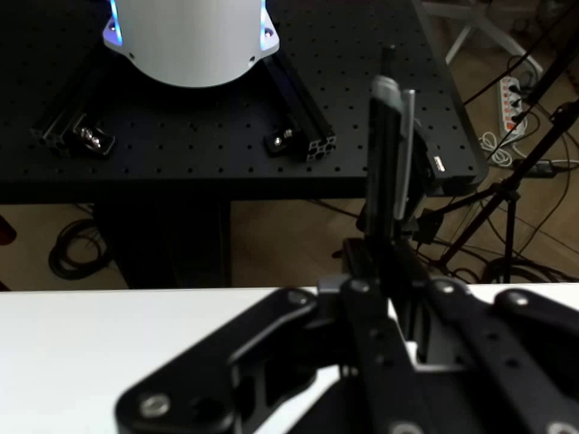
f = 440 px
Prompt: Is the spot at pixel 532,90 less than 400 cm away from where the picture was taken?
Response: Yes

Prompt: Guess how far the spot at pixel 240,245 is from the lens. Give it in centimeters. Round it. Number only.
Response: 134

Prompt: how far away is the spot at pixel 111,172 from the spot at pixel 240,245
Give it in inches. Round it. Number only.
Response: 36

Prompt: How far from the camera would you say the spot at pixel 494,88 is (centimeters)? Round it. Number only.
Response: 184

